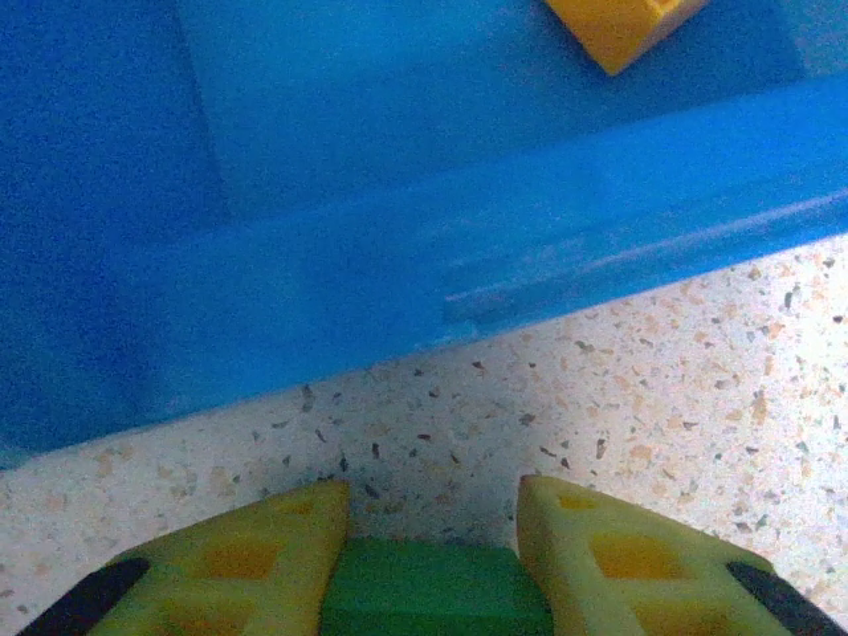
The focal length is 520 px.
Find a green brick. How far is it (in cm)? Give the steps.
Pixel: (392, 588)
Edge pixels: (329, 587), (537, 587)
Size in the image = 537 - 329 = 208 px
Real size ~ 3.0 cm
Depth = focal length * real size / size in the image = 520 * 3.0 / 208 = 7.5 cm
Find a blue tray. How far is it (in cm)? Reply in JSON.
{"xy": [263, 195], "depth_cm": 9.7}
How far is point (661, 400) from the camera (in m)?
0.10
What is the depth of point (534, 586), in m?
0.08
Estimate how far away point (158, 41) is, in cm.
8.1
